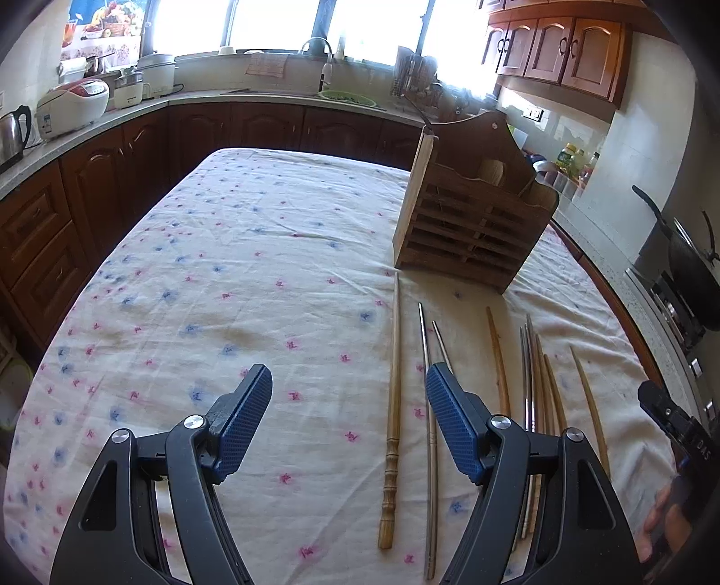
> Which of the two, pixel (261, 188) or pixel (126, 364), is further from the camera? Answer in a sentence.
Looking at pixel (261, 188) and pixel (126, 364), the one further back is pixel (261, 188).
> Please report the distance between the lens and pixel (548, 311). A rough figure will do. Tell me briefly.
Pixel (548, 311) sits 288 mm from the camera.
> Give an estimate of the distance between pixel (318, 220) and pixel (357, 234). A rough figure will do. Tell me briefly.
distance from pixel (318, 220) to pixel (357, 234) is roughly 50 mm
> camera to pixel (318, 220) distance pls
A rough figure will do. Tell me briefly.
The photo places pixel (318, 220) at a depth of 320 mm.
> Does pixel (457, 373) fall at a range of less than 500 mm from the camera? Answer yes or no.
yes
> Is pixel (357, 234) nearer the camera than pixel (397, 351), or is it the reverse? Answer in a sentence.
Looking at pixel (357, 234) and pixel (397, 351), what sits nearer the lens is pixel (397, 351).
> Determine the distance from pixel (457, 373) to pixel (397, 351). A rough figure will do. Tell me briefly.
The 3D distance between pixel (457, 373) and pixel (397, 351) comes to 52 mm.
